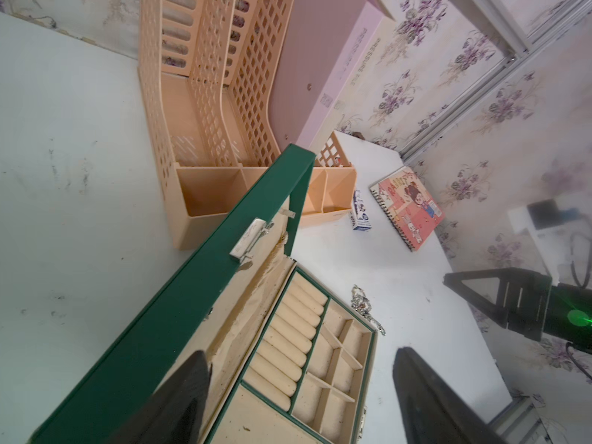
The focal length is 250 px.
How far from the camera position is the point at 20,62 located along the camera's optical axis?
355mm

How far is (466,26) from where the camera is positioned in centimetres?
57.0

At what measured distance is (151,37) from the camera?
0.329m

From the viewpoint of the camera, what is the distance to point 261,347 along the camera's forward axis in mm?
287

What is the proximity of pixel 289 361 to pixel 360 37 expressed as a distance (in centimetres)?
33.7

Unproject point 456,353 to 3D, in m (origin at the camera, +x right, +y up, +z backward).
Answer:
(0.354, -0.271, -0.538)

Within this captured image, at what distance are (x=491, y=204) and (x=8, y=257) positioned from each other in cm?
96.5

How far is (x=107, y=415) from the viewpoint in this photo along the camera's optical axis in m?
0.104

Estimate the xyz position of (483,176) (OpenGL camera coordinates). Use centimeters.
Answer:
(55.8, 12.7, -71.9)

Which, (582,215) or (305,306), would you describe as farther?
(582,215)

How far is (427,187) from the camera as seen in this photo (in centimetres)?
85.6

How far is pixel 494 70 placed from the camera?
677 millimetres

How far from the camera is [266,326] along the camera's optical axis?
299 mm

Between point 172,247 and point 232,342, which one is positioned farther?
point 172,247

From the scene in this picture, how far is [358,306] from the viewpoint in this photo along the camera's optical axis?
45.3cm

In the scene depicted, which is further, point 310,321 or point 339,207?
point 339,207

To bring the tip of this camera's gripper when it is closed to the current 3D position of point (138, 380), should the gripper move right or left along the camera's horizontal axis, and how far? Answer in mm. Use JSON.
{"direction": "left", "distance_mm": 72}

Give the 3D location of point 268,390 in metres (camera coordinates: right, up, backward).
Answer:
(-0.029, -0.169, -0.270)

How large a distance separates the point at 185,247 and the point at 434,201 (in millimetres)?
768

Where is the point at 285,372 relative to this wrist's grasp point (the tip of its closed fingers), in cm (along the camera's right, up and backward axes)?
(-1.6, -11.1, -19.2)

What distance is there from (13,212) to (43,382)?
17.0cm

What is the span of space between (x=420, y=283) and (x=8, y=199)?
0.693 m

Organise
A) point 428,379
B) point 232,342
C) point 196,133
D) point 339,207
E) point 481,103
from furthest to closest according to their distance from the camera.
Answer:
point 481,103
point 339,207
point 196,133
point 232,342
point 428,379

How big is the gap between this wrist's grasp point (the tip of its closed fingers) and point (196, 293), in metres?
0.073

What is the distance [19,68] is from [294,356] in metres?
0.512

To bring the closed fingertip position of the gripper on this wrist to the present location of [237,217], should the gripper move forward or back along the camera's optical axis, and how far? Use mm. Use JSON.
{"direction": "forward", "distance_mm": 78}

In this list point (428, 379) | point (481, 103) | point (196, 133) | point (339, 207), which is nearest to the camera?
point (428, 379)
